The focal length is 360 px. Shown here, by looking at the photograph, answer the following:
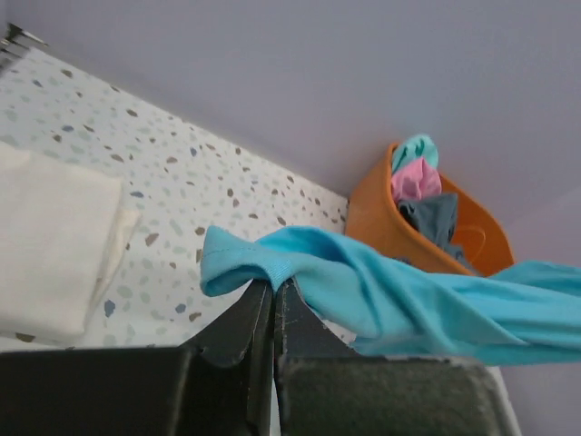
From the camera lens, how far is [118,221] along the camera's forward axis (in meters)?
0.477

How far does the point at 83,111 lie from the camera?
568 millimetres

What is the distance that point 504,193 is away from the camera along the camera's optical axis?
883 millimetres

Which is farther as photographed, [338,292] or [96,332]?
[96,332]

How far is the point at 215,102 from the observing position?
69.0cm

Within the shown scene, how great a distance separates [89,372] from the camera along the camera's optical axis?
0.032 metres

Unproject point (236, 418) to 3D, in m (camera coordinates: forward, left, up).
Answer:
(0.057, 0.010, -0.032)

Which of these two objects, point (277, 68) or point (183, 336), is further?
point (277, 68)

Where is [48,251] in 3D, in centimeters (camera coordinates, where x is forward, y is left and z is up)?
(38.6, 27.4, -3.3)

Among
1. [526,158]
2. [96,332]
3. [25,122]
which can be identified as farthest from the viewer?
[526,158]

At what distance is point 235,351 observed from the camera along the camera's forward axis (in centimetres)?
7.2

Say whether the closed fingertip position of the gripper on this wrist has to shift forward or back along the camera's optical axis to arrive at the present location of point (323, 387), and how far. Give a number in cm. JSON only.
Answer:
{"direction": "back", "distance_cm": 11.7}

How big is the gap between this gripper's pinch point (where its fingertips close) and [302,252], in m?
0.024

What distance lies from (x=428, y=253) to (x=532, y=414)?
0.474 m

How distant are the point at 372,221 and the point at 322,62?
303mm

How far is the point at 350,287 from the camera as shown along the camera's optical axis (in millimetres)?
175

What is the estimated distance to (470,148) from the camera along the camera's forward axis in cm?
77.6

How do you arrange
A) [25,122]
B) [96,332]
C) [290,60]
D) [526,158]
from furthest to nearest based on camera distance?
[526,158], [290,60], [25,122], [96,332]

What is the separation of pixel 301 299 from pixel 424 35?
63.2 centimetres

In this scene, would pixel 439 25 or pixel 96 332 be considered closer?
pixel 96 332

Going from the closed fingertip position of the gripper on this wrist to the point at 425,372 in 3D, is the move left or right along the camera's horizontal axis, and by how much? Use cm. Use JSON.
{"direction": "right", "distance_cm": 2.0}

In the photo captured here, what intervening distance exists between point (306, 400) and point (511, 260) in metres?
0.892

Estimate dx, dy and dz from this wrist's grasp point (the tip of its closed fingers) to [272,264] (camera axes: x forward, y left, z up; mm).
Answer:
(-10, 1, 7)

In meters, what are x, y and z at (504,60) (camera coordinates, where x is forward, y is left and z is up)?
(0.628, -0.373, 0.288)

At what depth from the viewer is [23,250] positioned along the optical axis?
375 mm

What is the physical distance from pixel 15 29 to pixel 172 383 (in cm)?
80.0

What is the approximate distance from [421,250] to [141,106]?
570 millimetres
